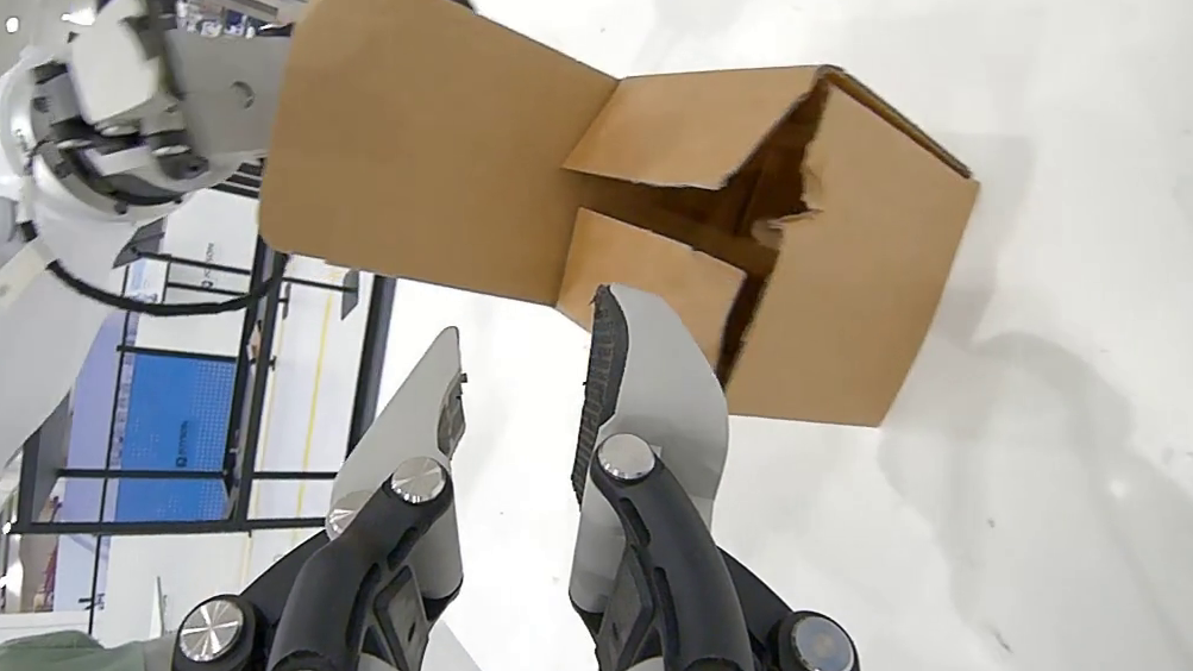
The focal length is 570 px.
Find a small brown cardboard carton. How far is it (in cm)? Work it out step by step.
Location: (438, 144)
Opposite edges: (290, 63), (939, 296)
Apparent span = √((939 - 290)² + (296 - 63)²) = 690 px
Actual span ≈ 19.8 cm
Distance = focal length × actual span / apparent span = 570 × 19.8 / 690 = 16.4 cm
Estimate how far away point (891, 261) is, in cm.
15.2
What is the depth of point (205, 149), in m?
0.18
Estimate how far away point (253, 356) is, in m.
1.30
